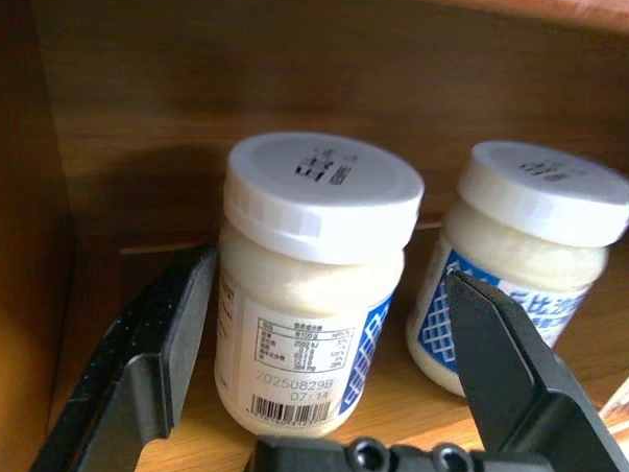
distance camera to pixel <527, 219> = 14cm
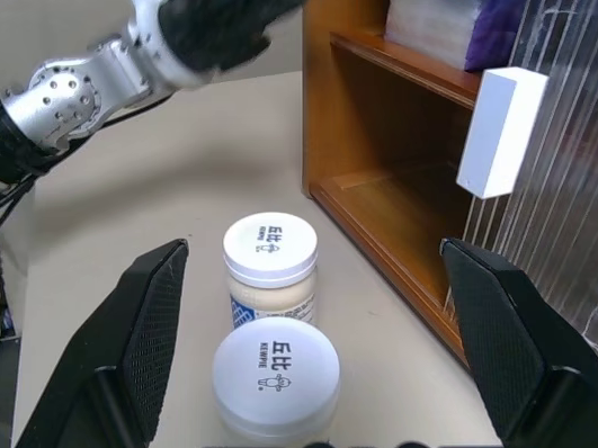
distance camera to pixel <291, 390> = 17cm
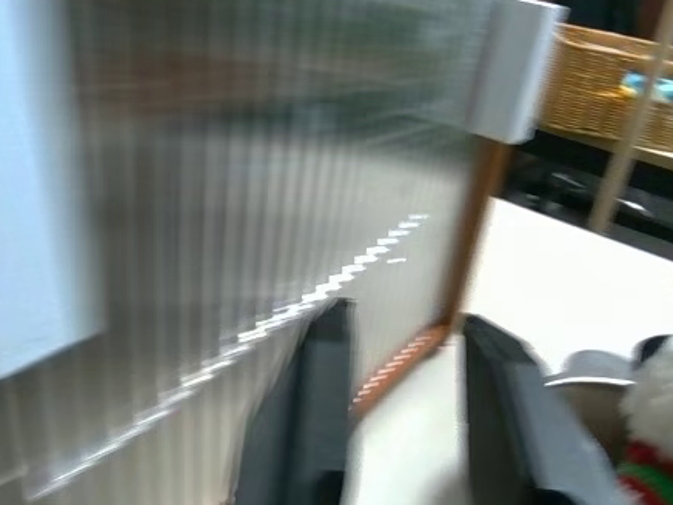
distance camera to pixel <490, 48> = 26cm
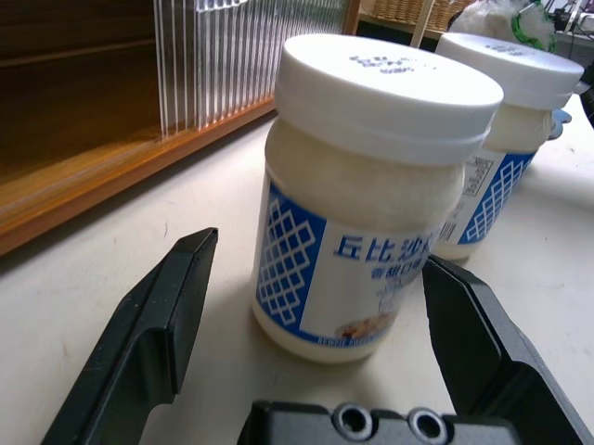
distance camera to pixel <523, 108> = 14cm
